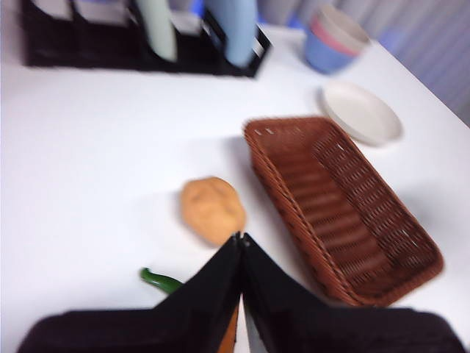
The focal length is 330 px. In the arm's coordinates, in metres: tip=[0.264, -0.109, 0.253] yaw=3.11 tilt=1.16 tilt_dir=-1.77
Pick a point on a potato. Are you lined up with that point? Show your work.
Potato: at (214, 209)
Going straight down, the gripper lands: below the image
Gap right in the image ≈ 0.032 m
Gap up in the image ≈ 0.152 m
Image right, in the arm's axes = (cos(yaw), sin(yaw)) = (cos(3.11), sin(3.11)) = (-1.000, 0.032)
Image up, in the arm's axes = (-sin(yaw), cos(yaw)) = (-0.032, -1.000)
Move = gap right × image right + gap up × image up = 0.032 × (-1.000, 0.032) + 0.152 × (-0.032, -1.000) = (-0.037, -0.151) m
New position = tip + move = (0.264, -0.109) + (-0.037, -0.151) = (0.227, -0.260) m
Length of the move = √((-0.037)² + (-0.151)²) = 0.155 m
Lined up (within 0.02 m)? 0.155 ≥ 0.02, so no
